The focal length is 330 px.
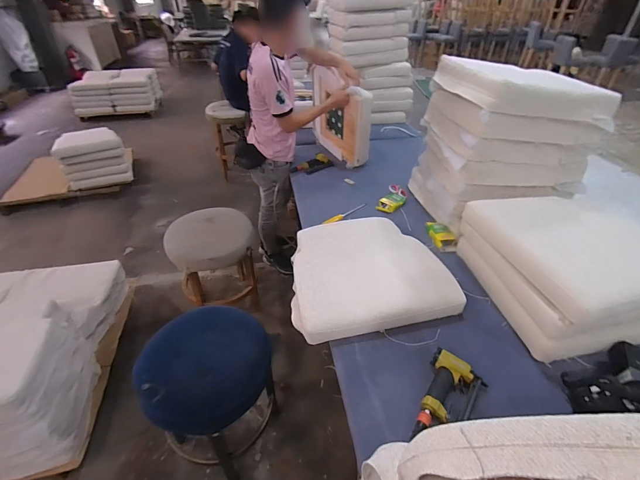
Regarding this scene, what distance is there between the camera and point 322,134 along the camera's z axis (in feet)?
7.708

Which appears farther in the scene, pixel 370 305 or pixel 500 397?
pixel 370 305

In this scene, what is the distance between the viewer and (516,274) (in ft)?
3.196

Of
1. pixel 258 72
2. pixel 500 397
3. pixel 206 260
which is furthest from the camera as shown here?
pixel 206 260

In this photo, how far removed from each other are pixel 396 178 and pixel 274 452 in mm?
1503

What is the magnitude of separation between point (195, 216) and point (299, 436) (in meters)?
1.250

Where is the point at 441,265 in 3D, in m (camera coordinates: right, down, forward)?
(0.415, 0.087, 1.115)

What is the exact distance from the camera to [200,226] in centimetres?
182.1

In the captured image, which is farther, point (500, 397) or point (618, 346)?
point (618, 346)

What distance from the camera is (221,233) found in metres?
1.824

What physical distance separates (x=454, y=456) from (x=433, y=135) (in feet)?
4.564

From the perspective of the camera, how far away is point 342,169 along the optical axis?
198.4 cm

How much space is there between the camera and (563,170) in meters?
1.274

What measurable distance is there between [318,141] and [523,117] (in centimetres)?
149.6

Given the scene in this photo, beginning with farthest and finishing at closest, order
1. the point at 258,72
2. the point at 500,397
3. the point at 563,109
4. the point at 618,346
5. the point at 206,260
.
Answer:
the point at 206,260, the point at 258,72, the point at 563,109, the point at 618,346, the point at 500,397

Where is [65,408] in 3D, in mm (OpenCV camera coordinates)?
(-1019, 673, 1307)

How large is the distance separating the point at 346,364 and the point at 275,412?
0.880m

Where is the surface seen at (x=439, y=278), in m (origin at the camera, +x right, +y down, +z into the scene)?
(0.392, 0.126, 1.074)

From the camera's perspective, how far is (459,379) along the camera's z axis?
86.0 centimetres

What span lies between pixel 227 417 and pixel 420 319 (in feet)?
2.342

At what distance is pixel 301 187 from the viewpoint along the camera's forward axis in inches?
71.44

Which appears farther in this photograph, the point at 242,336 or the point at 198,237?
the point at 198,237

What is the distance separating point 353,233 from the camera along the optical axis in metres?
1.313
